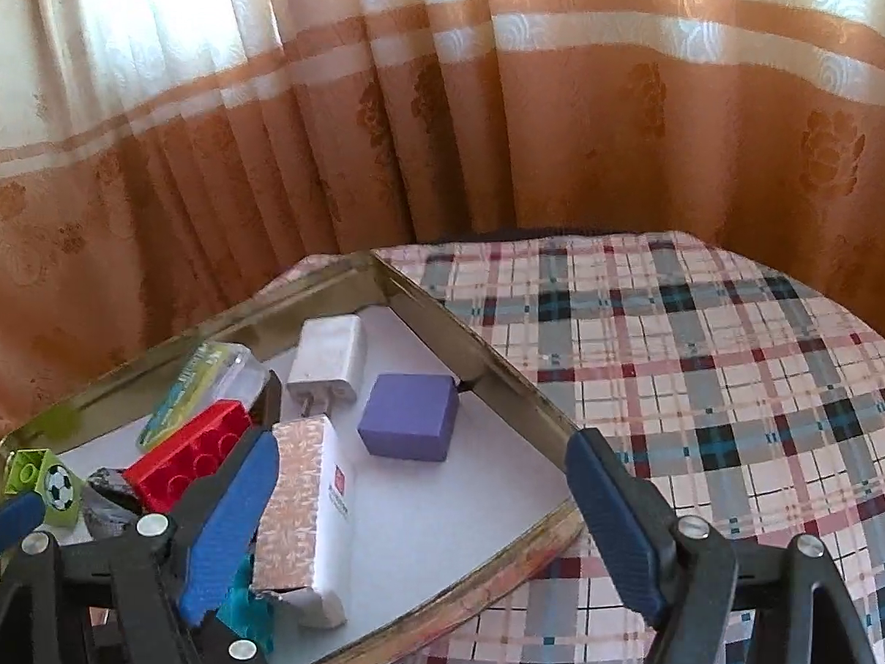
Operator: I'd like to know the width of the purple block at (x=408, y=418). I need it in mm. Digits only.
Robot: 42
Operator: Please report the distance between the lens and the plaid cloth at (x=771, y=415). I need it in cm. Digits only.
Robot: 17.6
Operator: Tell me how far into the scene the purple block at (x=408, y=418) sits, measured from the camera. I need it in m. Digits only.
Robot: 0.199
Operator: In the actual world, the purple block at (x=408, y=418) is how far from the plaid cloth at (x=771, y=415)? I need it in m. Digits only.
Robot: 0.188
